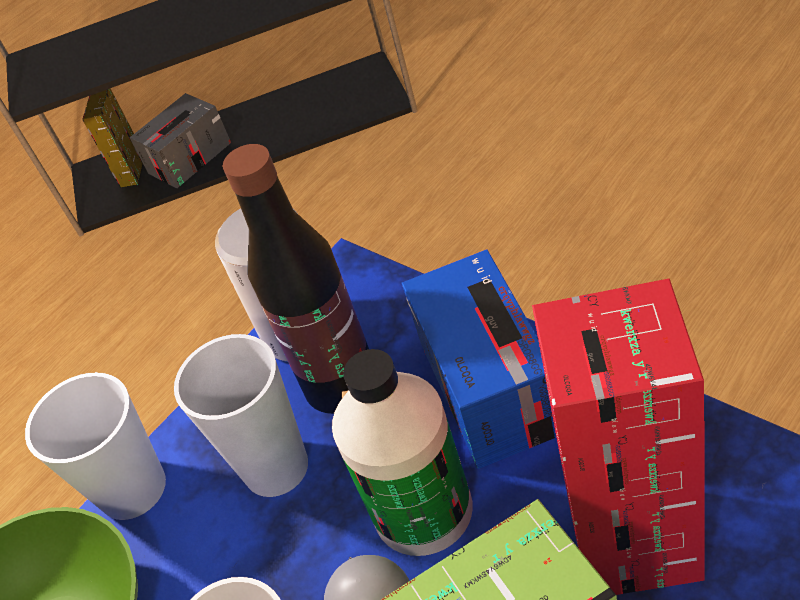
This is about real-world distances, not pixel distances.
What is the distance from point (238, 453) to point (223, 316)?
106.0 centimetres

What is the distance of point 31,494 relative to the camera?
158.3 centimetres

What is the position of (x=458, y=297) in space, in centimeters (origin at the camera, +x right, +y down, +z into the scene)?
(4.2, -0.2, 74.4)

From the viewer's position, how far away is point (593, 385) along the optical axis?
1.659 ft

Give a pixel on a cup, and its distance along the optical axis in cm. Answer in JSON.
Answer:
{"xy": [80, 427], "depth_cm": 76.6}

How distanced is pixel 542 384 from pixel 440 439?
0.311ft

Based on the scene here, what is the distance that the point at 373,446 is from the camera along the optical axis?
61.7cm

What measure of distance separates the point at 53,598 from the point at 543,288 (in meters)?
1.04

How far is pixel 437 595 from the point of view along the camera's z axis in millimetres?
498

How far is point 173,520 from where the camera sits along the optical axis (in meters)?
0.76

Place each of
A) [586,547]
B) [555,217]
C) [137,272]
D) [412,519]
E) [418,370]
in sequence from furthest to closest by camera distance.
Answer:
[137,272]
[555,217]
[418,370]
[412,519]
[586,547]

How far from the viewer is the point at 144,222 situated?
195.5cm

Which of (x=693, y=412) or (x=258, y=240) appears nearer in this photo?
(x=693, y=412)

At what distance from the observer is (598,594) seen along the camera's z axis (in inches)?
18.94

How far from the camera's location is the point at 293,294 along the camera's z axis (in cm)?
69.5

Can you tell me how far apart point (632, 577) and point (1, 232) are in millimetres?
1694

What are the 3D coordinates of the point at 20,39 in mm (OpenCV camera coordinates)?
(-915, -628, 2517)

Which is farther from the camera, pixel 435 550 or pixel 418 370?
pixel 418 370
